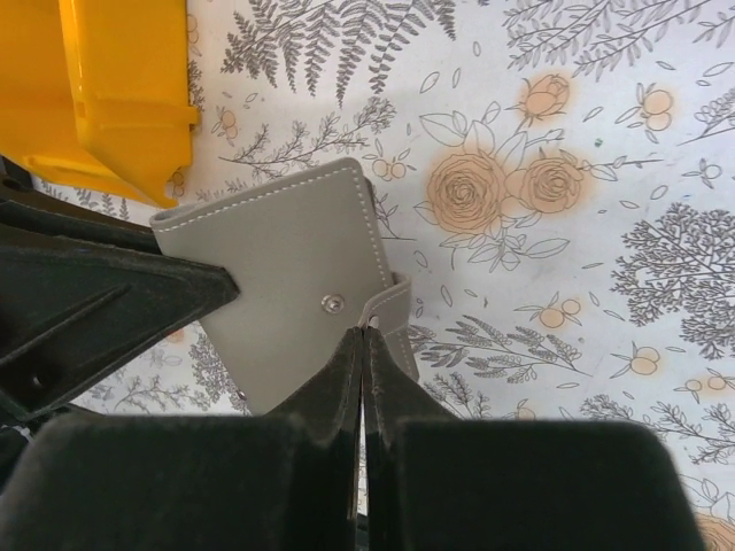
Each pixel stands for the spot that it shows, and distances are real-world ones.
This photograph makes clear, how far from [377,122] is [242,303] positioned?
12.7cm

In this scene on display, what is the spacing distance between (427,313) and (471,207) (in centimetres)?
6.6

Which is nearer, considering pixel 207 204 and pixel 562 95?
pixel 207 204

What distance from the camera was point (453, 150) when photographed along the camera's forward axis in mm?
227

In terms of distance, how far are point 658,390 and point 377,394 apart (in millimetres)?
193

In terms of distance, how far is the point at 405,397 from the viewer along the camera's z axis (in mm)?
89

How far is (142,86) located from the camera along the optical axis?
9.60 inches

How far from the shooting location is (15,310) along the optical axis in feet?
0.474

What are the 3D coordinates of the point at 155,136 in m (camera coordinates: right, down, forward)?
(-0.123, -0.083, 0.259)

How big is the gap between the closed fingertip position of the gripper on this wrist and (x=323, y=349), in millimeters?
33

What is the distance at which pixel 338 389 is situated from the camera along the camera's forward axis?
0.093m

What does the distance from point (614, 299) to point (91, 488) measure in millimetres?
231

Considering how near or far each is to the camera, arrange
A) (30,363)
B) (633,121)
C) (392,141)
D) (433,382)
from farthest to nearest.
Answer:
(433,382) → (392,141) → (633,121) → (30,363)

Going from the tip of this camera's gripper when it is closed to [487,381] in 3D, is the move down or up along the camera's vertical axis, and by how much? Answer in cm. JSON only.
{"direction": "down", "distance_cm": 3.8}

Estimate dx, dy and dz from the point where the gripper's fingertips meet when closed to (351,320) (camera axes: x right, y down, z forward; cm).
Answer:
(-0.5, -0.4, 2.4)

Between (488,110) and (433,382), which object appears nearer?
(488,110)

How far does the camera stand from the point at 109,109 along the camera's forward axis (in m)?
0.225

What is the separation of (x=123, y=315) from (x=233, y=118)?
16.3 centimetres

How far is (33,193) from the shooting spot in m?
0.160

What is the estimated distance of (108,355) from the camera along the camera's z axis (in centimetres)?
16.1

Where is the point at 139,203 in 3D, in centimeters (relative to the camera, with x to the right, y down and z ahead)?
(-16.8, -5.6, 32.9)

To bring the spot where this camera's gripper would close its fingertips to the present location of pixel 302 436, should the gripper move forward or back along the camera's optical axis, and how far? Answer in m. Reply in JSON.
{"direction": "back", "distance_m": 0.111}

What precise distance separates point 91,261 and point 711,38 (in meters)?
0.242

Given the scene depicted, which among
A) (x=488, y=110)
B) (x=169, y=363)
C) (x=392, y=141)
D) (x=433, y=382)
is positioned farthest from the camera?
(x=169, y=363)

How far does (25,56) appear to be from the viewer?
292 millimetres

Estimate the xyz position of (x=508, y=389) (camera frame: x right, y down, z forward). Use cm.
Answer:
(7.8, 6.1, 25.1)

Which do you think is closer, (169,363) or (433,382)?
(433,382)
